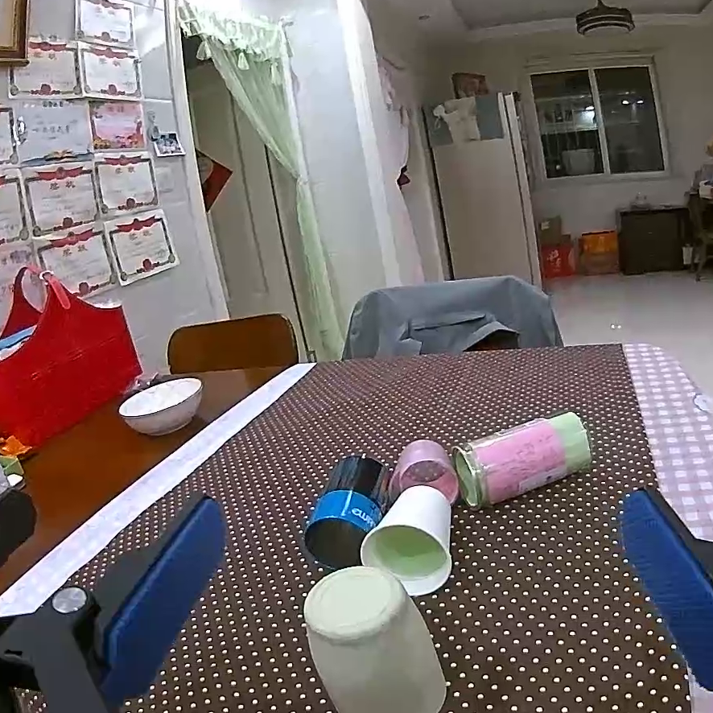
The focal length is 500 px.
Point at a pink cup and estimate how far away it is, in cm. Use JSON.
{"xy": [422, 462], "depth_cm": 48.3}
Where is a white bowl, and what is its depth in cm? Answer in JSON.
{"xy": [163, 407], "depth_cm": 84.1}
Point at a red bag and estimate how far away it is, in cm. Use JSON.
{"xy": [79, 360], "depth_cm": 91.9}
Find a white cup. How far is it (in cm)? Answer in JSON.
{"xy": [373, 654], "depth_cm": 23.3}
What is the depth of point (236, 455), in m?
0.687
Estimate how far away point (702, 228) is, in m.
3.863
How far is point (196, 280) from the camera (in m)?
1.619
